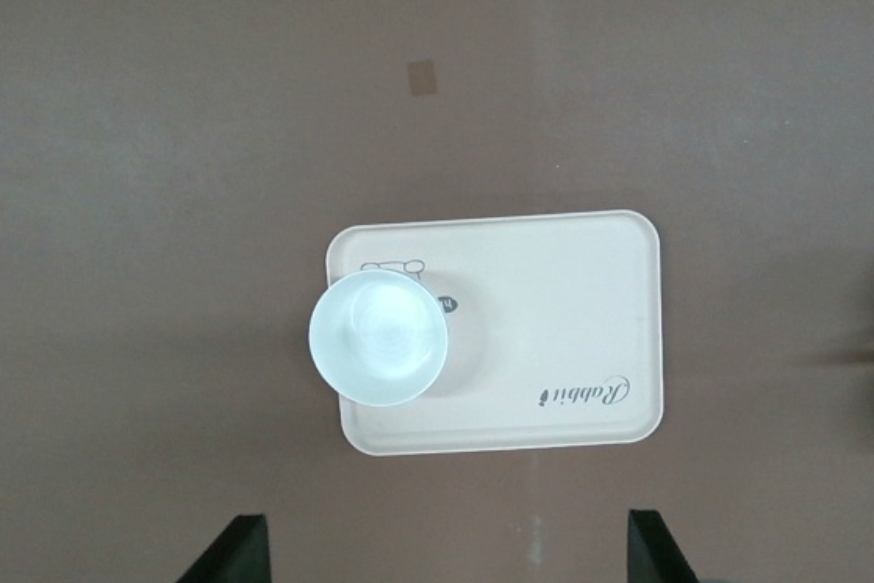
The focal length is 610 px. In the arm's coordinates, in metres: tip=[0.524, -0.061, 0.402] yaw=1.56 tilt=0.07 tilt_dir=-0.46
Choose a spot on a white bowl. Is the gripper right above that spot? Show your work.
White bowl: at (379, 325)
Spot straight below the gripper: (492, 295)
Offset right in the image ≈ -0.104 m
Offset up in the image ≈ -0.024 m
Image right, in the arm's axes = (cos(yaw), sin(yaw)) = (cos(1.56), sin(1.56)) = (0.011, 1.000)
Image up, in the arm's axes = (-sin(yaw), cos(yaw)) = (-1.000, 0.011)
Move = offset right * image right + offset up * image up = -0.104 * (0.011, 1.000) + (-0.024) * (-1.000, 0.011) = (0.023, -0.104) m
Goal = tip + move = (0.524, -0.061) + (0.023, -0.104) = (0.547, -0.165) m
Distance to move = sqrt(0.023^2 + (-0.104)^2) = 0.107 m
Lined up (within 0.02 m)? 0.107 >= 0.02, so no
